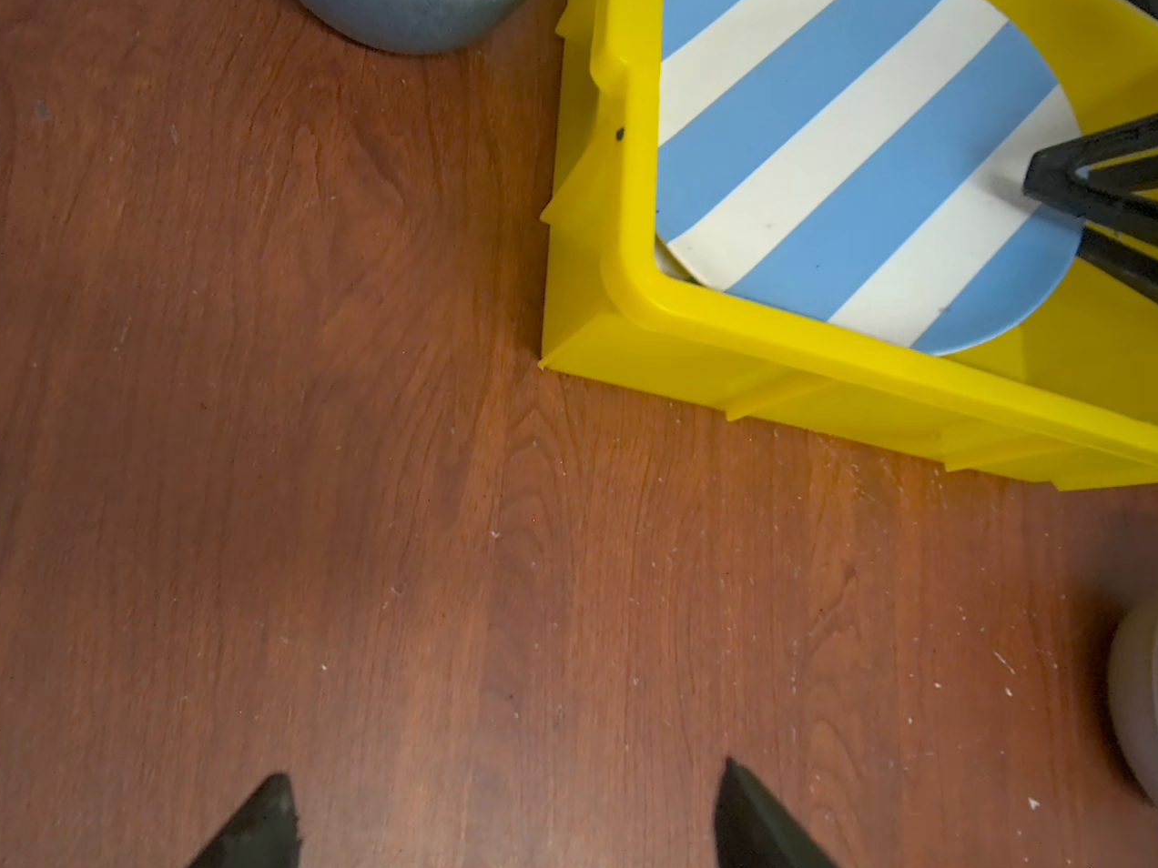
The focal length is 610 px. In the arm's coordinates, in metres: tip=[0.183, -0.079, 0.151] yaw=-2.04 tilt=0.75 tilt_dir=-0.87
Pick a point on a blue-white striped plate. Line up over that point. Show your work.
Blue-white striped plate: pixel (862, 105)
Going straight down, the gripper lands at: (368, 679)
Offset right in the picture ≈ 0.226 m
Offset up in the picture ≈ 0.250 m
Picture right, in the arm's axes = (cos(yaw), sin(yaw)) = (cos(-2.04), sin(-2.04)) = (-0.452, -0.892)
Picture up, in the arm's axes = (-sin(yaw), cos(yaw)) = (0.892, -0.452)
Move = offset right · picture right + offset up · picture up = 0.226 · (-0.452, -0.892) + 0.250 · (0.892, -0.452) = (0.121, -0.315) m
Goal = tip + move = (0.183, -0.079) + (0.121, -0.315) = (0.304, -0.394) m
Length of the move = √(0.121² + (-0.315)²) = 0.337 m
Already lined up (within 0.02 m)? 0.337 ≥ 0.02, so no
